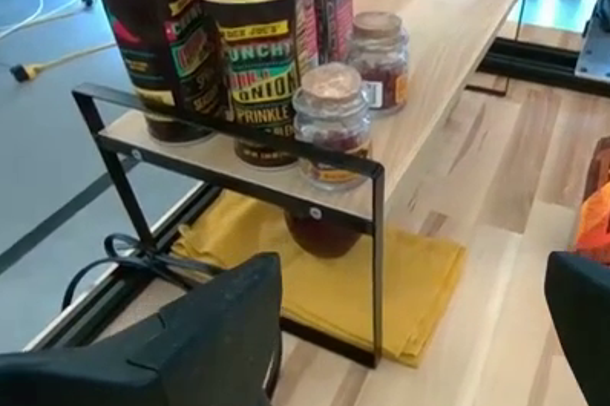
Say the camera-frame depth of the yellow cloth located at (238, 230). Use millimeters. About 435 millimeters.
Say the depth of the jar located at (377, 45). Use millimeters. About 300 millimeters.
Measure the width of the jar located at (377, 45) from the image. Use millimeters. I'd put it at 37 millimeters.
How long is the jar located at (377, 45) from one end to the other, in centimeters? It's 6.0 centimeters long.
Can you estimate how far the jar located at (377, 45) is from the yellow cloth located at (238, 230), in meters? Just about 0.217 meters.
